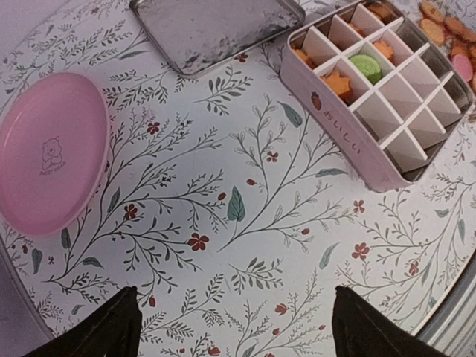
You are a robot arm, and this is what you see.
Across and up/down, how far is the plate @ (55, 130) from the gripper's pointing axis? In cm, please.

Left 22.2 cm; up 2.7 cm

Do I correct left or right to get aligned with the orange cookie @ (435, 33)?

Right

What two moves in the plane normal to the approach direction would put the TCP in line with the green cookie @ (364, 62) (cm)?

Right 13.3 cm; up 9.7 cm

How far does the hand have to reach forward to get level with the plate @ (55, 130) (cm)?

18.9 cm

